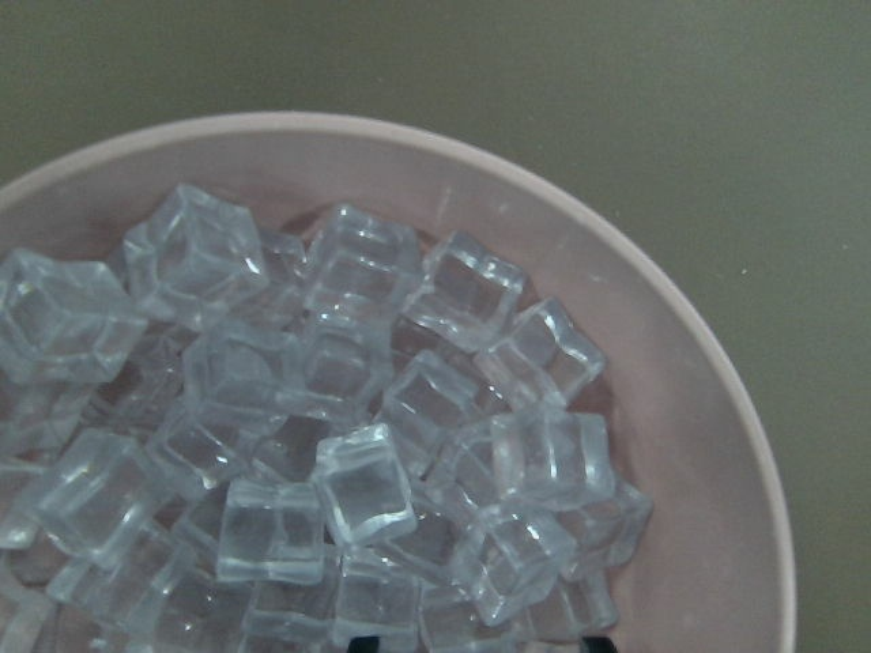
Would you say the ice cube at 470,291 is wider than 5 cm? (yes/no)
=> no
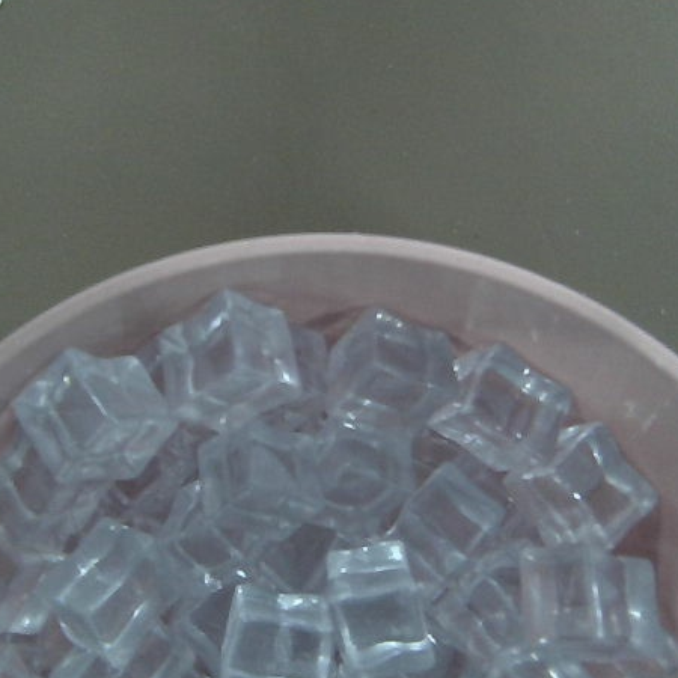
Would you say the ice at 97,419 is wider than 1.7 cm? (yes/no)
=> yes
